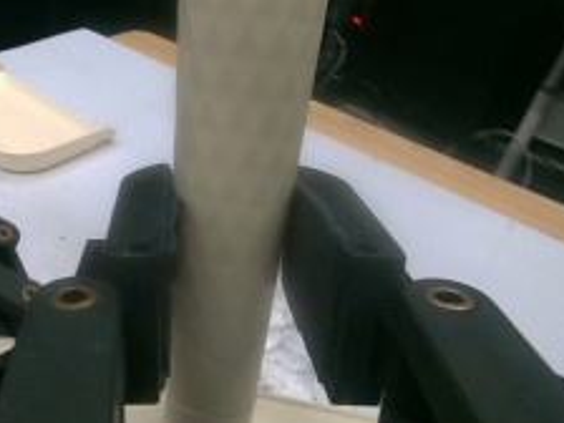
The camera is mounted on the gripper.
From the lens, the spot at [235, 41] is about 8 centimetres away.
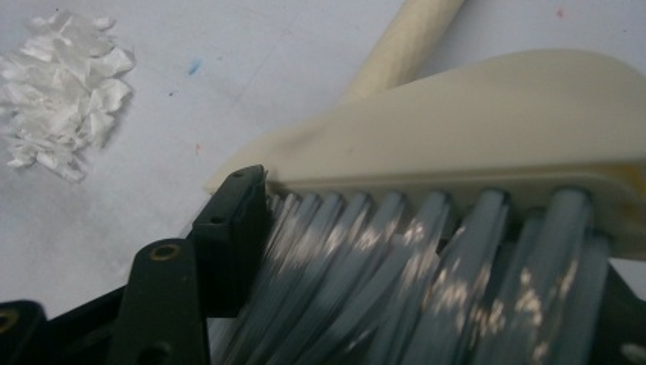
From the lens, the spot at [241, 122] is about 19 centimetres away.
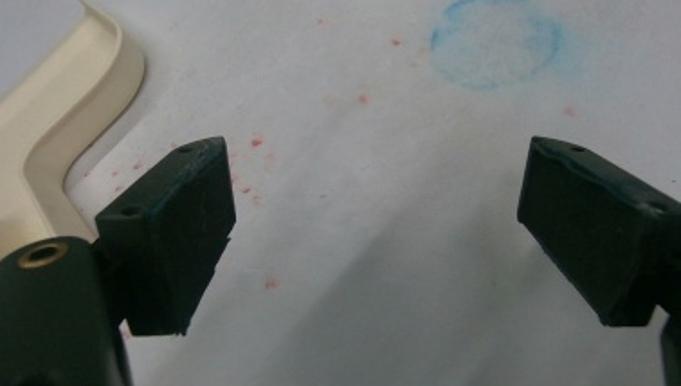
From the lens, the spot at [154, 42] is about 22 centimetres away.
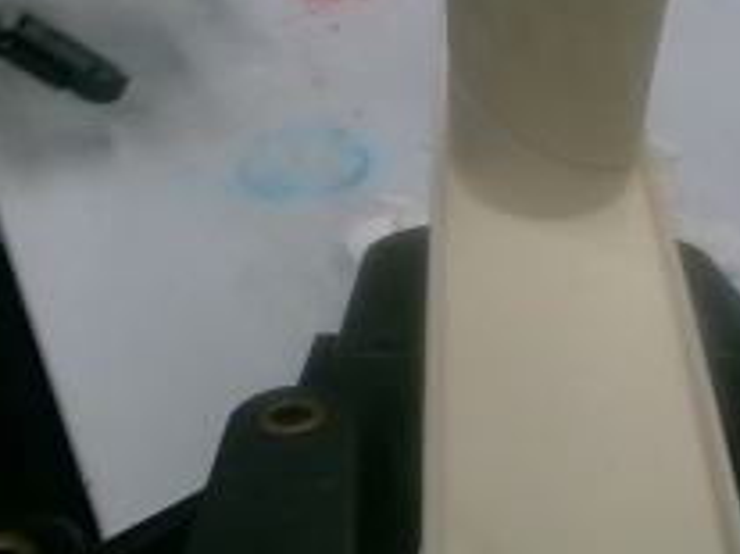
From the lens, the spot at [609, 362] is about 8 centimetres away.
